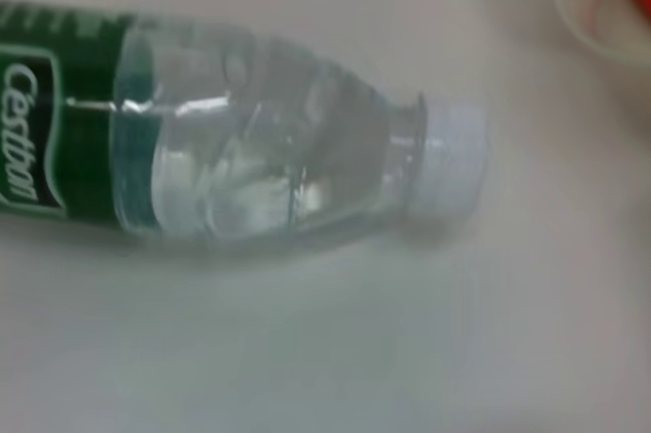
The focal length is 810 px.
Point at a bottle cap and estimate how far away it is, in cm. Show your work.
Pixel: (448, 182)
Edges: (441, 222), (461, 104)
Size in pixels = √((461 - 441)² + (222 - 104)²) = 120 px
Physical size ≈ 3.3 cm
Depth = focal length · physical size / size in pixels = 810 · 3.3 / 120 = 22.3 cm
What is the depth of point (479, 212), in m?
0.256
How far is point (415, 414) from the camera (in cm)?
23.7
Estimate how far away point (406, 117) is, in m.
0.220
